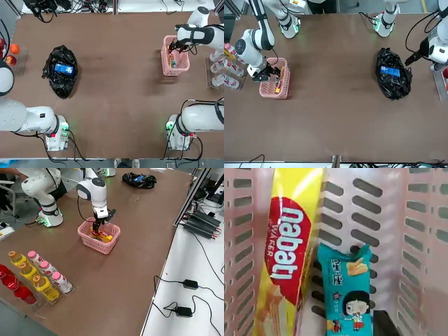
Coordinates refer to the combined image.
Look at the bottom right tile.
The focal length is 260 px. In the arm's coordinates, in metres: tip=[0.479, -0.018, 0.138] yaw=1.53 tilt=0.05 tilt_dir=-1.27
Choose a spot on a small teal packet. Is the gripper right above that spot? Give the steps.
Small teal packet: pixel (347, 299)
Going straight down, the gripper lands at: (306, 279)
Gap right in the picture ≈ 0.038 m
Gap up in the picture ≈ -0.037 m
Picture right, in the arm's axes = (cos(yaw), sin(yaw)) = (cos(1.53), sin(1.53)) = (0.041, 0.999)
Picture up, in the arm's axes = (-sin(yaw), cos(yaw)) = (-0.999, 0.041)
Move = gap right · picture right + gap up · picture up = 0.038 · (0.041, 0.999) + (-0.037) · (-0.999, 0.041) = (0.039, 0.036) m
Target = tip + move = (0.479, -0.018) + (0.039, 0.036) = (0.518, 0.018) m
Distance to move = √(0.039² + 0.036²) = 0.053 m
Lined up (within 0.02 m)? 0.053 ≥ 0.02, so no
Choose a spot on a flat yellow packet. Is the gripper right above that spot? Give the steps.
Flat yellow packet: pixel (283, 281)
Going straight down, the gripper lands at: (306, 279)
Gap right in the picture ≈ -0.016 m
Gap up in the picture ≈ 0.005 m
Picture right, in the arm's axes = (cos(yaw), sin(yaw)) = (cos(1.53), sin(1.53)) = (0.041, 0.999)
Picture up, in the arm's axes = (-sin(yaw), cos(yaw)) = (-0.999, 0.041)
Move = gap right · picture right + gap up · picture up = -0.016 · (0.041, 0.999) + 0.005 · (-0.999, 0.041) = (-0.006, -0.016) m
Target = tip + move = (0.479, -0.018) + (-0.006, -0.016) = (0.473, -0.034) m
Distance to move = √((-0.006)² + (-0.016)²) = 0.017 m
Lined up (within 0.02 m)? 0.017 < 0.02, so yes
